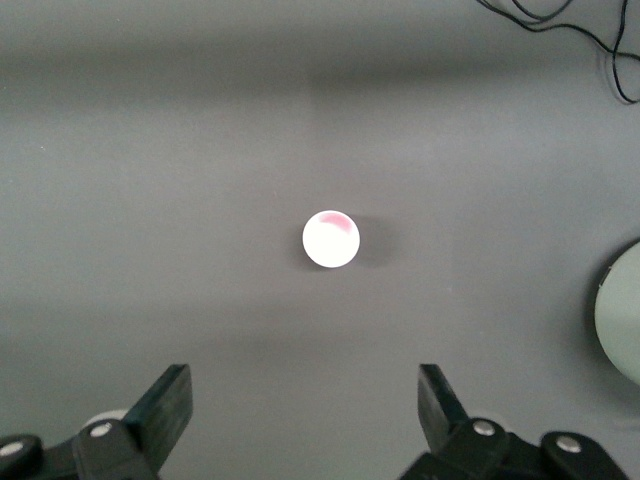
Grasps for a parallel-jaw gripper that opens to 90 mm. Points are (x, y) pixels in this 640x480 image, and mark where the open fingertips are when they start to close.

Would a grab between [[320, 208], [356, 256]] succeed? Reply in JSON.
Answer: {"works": true}

